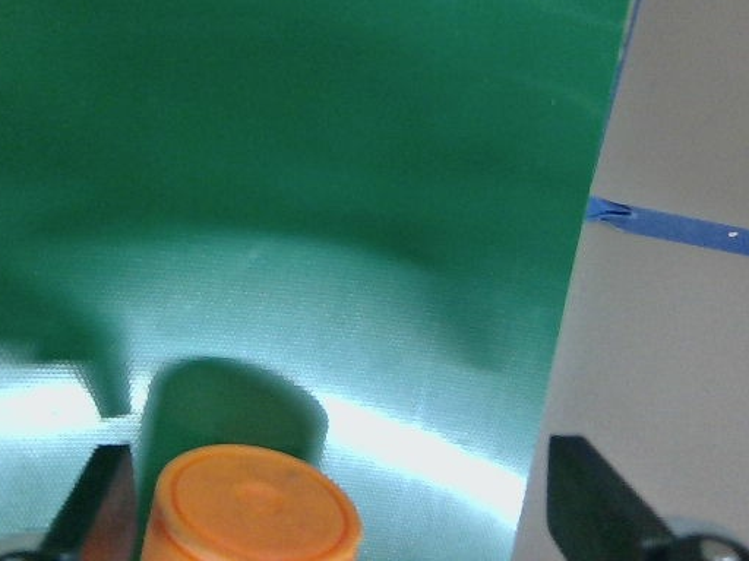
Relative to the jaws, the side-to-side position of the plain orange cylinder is 2 cm left.
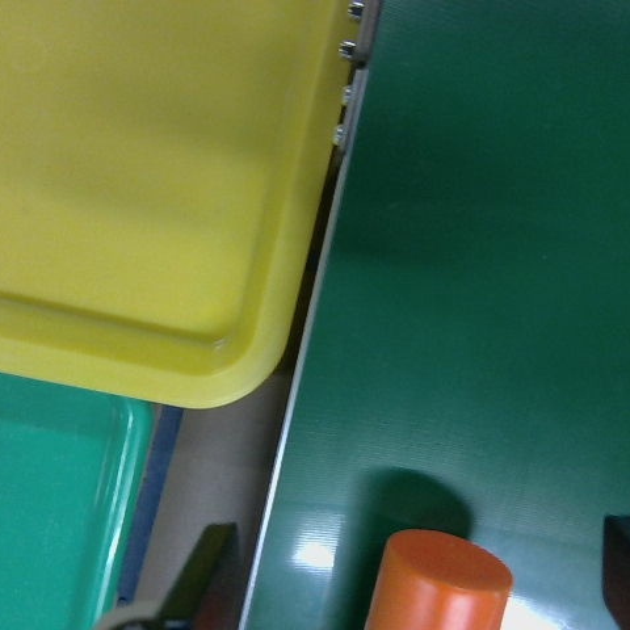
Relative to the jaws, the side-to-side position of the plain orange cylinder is 1 cm right.
